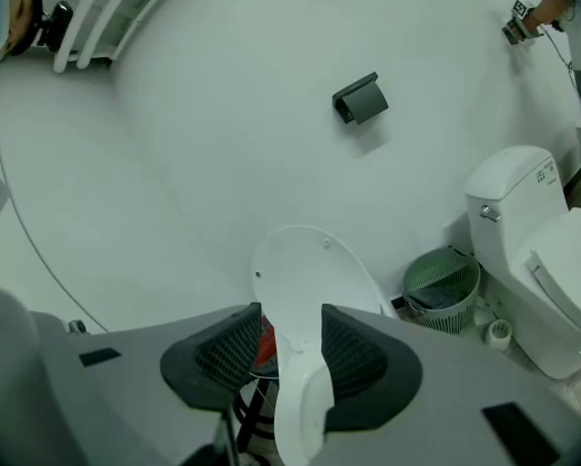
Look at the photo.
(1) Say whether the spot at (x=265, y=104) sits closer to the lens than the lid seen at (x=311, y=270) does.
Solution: no
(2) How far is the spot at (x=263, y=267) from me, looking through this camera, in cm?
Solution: 53.8
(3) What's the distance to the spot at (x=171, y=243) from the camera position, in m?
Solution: 0.843
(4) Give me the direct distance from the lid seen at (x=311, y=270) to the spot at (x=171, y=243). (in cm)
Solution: 81.4
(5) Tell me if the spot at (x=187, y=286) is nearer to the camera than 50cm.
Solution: no
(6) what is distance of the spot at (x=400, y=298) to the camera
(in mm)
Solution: 832
